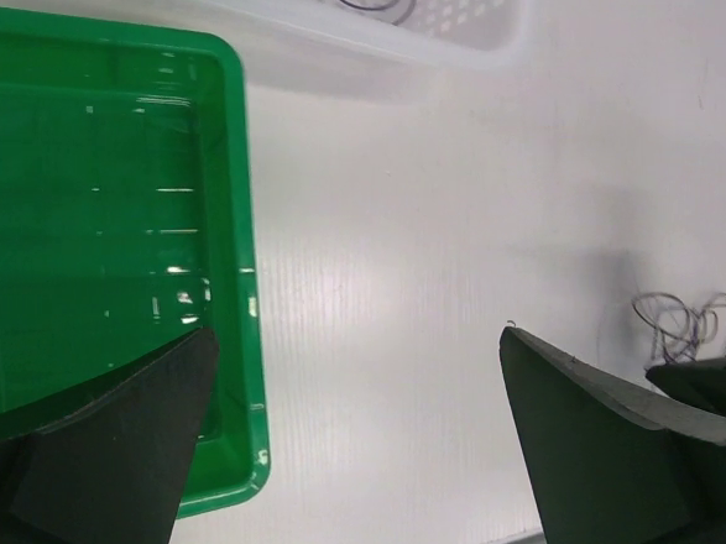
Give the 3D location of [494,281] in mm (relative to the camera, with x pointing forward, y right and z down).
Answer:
(403, 107, 8)

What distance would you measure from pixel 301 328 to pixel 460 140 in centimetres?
19.8

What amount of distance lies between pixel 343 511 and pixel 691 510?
32.6 cm

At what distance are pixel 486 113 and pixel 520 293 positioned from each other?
0.154 metres

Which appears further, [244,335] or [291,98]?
[291,98]

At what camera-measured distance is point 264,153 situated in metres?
0.324

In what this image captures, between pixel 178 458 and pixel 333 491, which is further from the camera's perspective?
pixel 333 491

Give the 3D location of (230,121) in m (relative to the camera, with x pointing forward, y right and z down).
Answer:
(0.254, -0.071, -0.079)

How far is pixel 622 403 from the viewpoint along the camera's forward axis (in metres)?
0.085

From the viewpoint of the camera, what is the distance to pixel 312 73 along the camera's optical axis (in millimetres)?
339

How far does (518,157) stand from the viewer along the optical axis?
1.370 feet

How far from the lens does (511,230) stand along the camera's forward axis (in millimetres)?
412

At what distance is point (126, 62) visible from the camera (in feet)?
0.818

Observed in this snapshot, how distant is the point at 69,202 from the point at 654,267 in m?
0.517

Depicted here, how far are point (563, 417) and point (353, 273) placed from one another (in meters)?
0.255

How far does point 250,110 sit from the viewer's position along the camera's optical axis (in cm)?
32.0

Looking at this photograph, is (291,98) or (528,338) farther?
(291,98)

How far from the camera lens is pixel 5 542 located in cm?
6.4

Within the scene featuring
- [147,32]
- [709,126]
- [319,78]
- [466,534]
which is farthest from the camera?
[709,126]

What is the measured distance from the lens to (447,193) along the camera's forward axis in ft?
1.263

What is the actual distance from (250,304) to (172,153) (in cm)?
11.4

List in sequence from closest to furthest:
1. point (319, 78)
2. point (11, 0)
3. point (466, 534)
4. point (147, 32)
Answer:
point (147, 32), point (11, 0), point (319, 78), point (466, 534)

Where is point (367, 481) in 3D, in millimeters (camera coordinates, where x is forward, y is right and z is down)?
(356, 2, 157)
